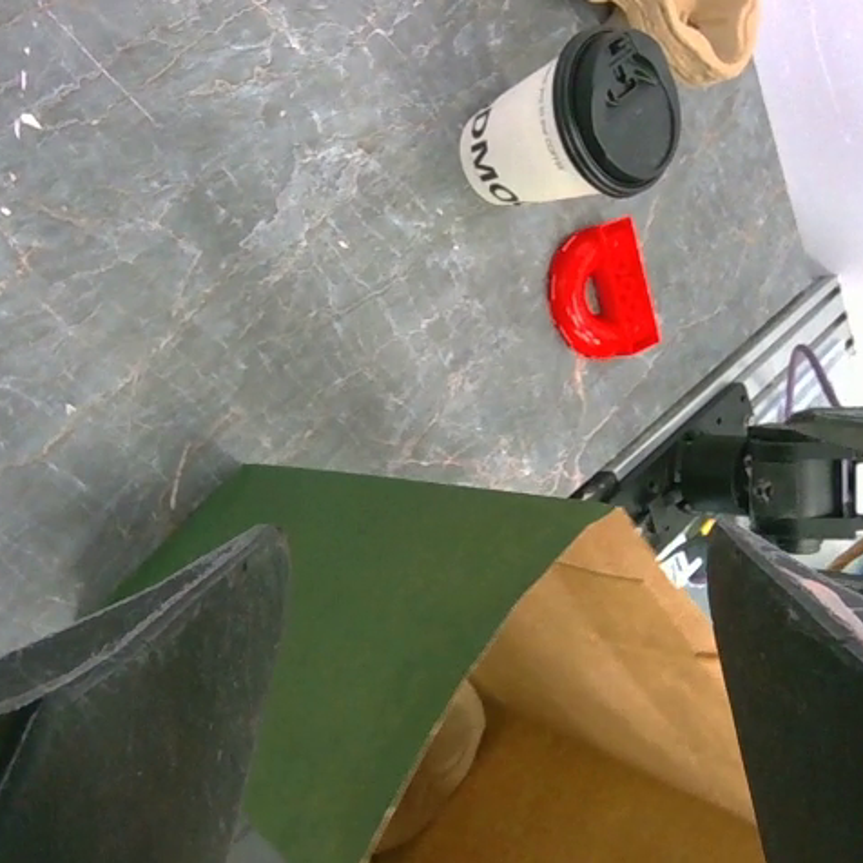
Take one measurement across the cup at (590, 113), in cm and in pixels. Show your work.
Actual size: about 12.5 cm
Endpoints: (469, 122), (679, 107)
Size in the image = sqrt((679 - 469)^2 + (122 - 107)^2) = 211 px
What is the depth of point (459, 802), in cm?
44.0
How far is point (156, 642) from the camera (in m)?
0.09
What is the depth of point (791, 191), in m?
0.78
